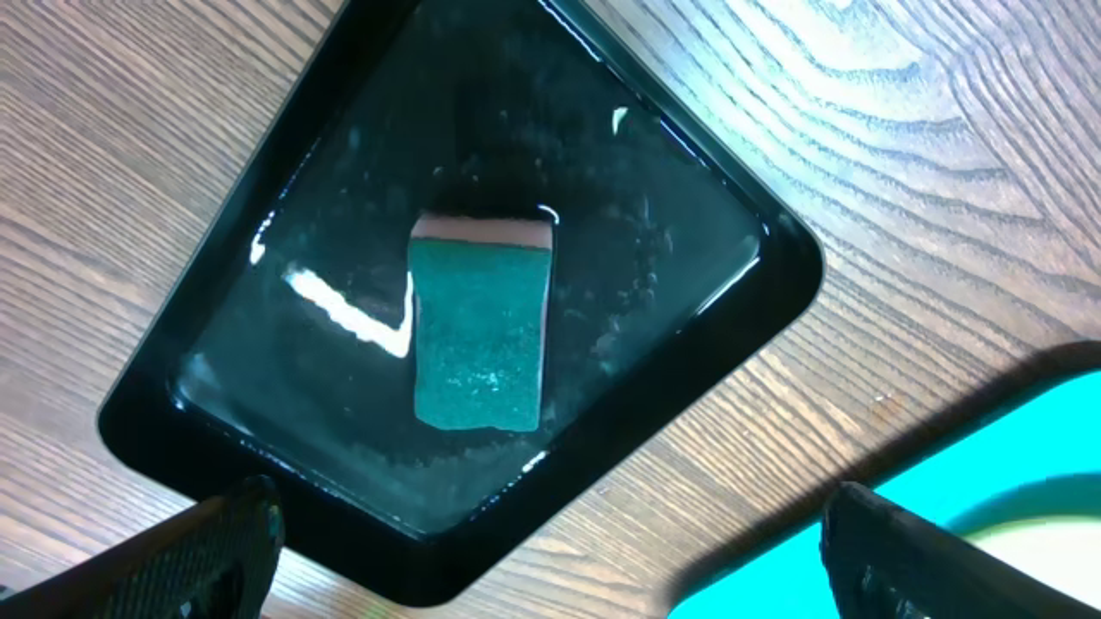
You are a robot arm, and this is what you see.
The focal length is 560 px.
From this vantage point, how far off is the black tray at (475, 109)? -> 21.3 cm
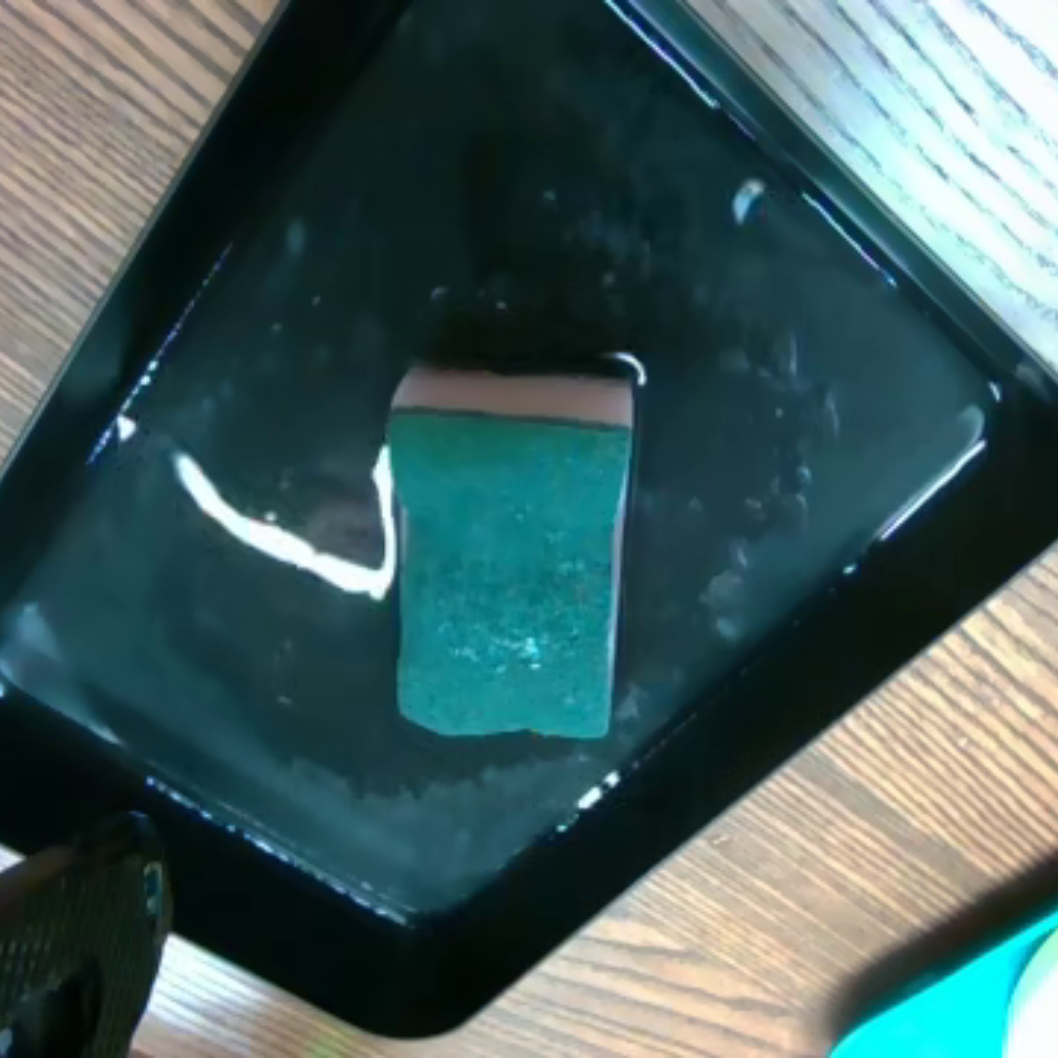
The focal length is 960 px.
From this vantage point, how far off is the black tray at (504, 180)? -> 21.3 cm
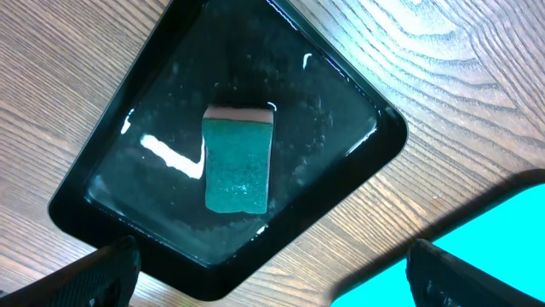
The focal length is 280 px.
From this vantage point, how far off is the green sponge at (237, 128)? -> 21.1 cm
